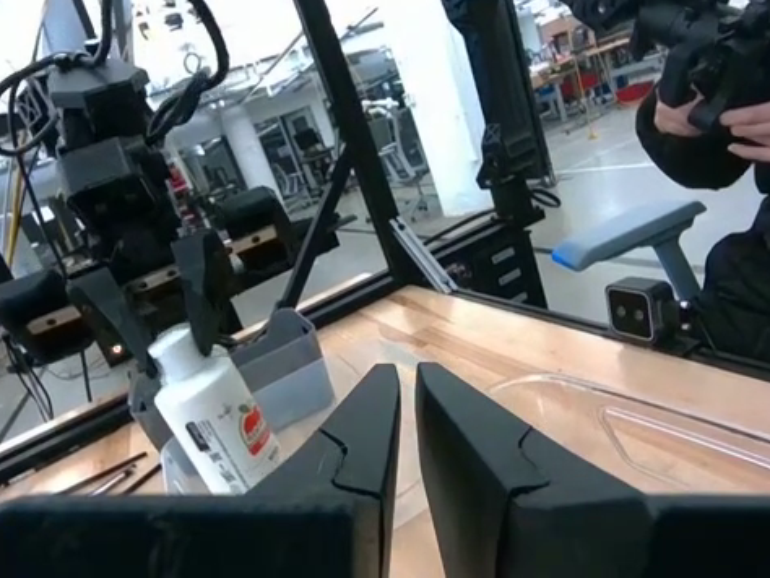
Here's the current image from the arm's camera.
Input: To drop the white cap at column 179, row 358 out of the shot soonest, which way should the camera pan, left or right?
Output: right
Input: If a perception system reported the white cap at column 179, row 358's side relative to the gripper in the camera view without error, which side would it report, right or left?
Output: left
